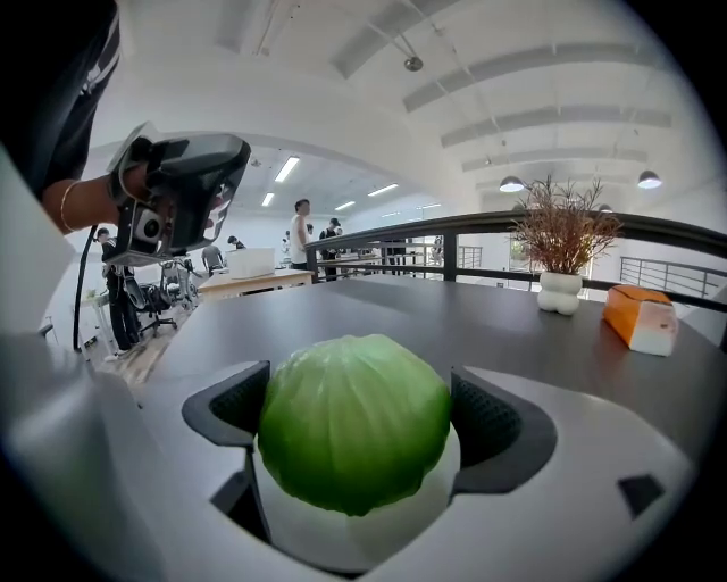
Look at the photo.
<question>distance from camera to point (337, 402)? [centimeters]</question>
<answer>7.8</answer>
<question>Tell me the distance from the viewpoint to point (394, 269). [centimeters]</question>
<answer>99.3</answer>
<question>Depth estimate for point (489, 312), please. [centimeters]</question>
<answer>31.3</answer>
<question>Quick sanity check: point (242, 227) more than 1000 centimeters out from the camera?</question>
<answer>no</answer>
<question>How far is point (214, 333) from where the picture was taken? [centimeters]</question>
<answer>27.2</answer>
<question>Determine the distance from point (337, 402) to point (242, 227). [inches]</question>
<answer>294.4</answer>
